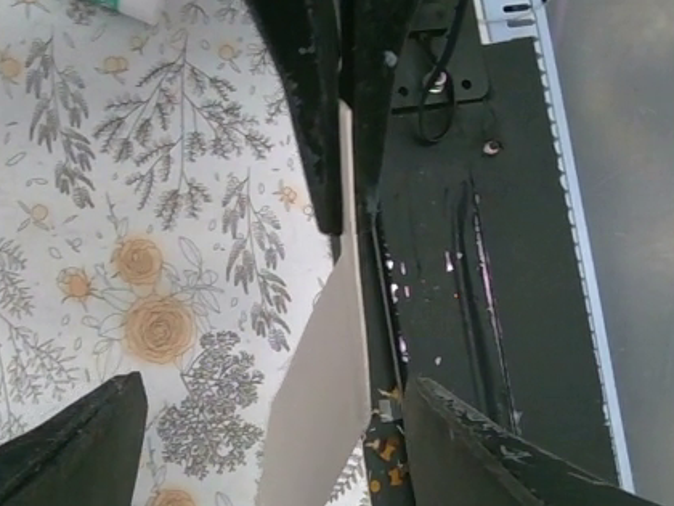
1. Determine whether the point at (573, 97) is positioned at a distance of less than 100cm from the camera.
Yes.
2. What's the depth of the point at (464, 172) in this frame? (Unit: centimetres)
Maybe 43.8cm.
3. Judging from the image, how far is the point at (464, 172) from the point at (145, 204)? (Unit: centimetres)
Looks like 19.5cm.
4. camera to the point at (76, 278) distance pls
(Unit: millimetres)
About 390mm.
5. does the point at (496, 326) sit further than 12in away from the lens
Yes.
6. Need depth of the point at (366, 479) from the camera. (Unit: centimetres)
Depth: 41.3cm.
